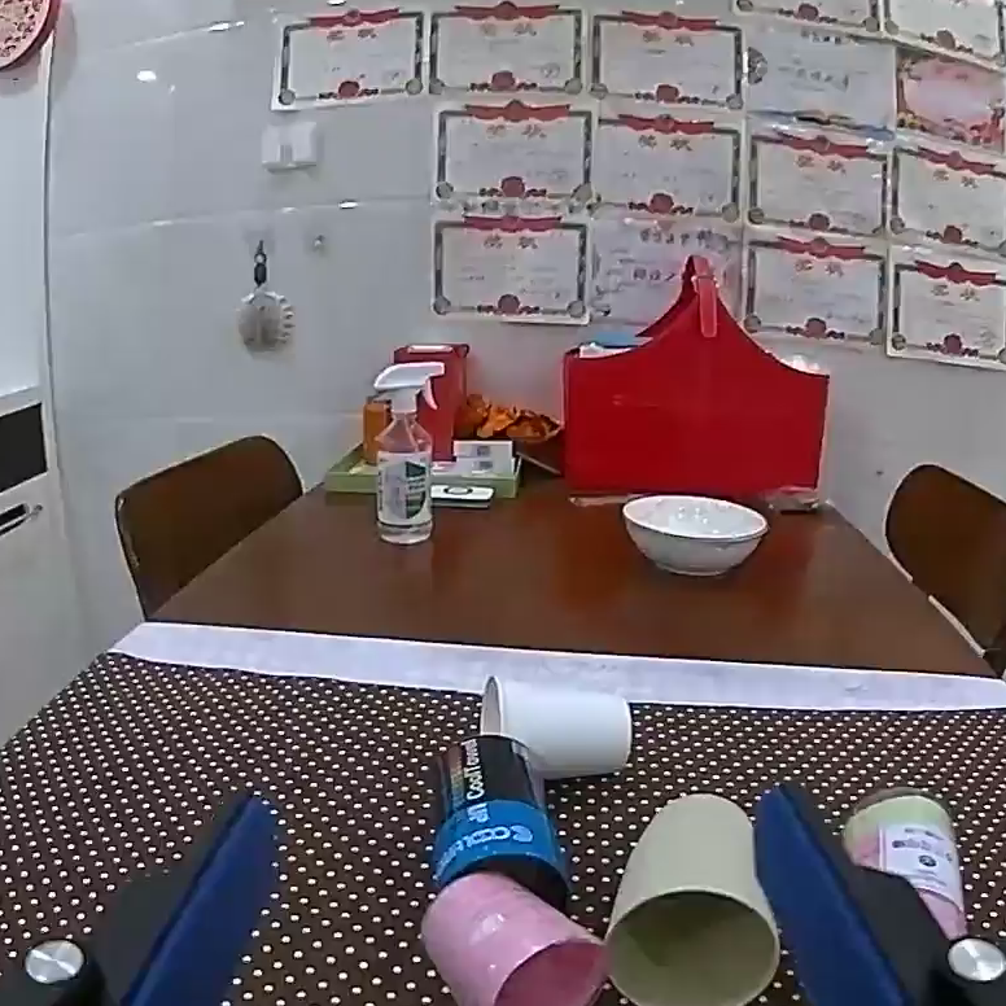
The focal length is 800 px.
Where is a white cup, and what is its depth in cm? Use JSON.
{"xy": [578, 734], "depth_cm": 49.7}
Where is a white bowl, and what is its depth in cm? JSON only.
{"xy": [686, 536], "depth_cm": 85.3}
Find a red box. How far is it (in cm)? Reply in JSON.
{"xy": [700, 412], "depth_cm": 118.6}
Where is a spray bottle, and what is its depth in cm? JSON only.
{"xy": [406, 447], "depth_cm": 95.0}
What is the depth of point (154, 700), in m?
0.597
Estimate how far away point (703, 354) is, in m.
1.151
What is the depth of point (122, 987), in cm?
7.4
